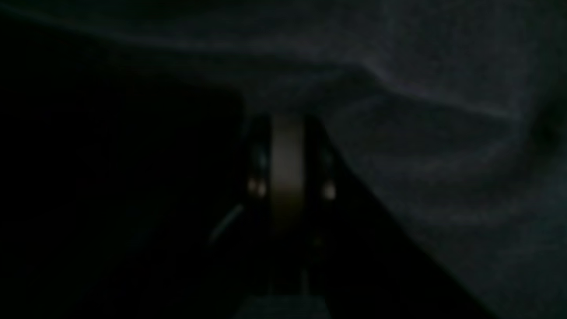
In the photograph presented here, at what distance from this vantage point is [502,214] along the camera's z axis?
138mm

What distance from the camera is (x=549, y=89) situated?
5.05 inches

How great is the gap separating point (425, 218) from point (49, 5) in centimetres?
12.9

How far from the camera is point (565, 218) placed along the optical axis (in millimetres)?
138

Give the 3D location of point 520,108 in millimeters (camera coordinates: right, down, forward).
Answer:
(73, -16, 130)

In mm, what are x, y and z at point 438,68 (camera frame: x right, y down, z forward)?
(46, -27, 125)

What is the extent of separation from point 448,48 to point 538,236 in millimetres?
71

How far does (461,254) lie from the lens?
0.141m

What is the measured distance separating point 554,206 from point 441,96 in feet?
0.179

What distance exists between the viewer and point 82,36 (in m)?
0.120

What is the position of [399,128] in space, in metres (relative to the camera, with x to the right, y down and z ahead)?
(0.035, -0.009, 0.128)

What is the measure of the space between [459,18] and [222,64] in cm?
7.0

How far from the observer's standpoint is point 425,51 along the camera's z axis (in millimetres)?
124

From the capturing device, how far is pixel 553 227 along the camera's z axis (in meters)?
0.139

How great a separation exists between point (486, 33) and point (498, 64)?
10mm

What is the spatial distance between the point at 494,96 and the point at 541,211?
42mm

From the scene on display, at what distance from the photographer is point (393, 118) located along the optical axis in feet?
0.418

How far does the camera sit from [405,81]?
0.126 m
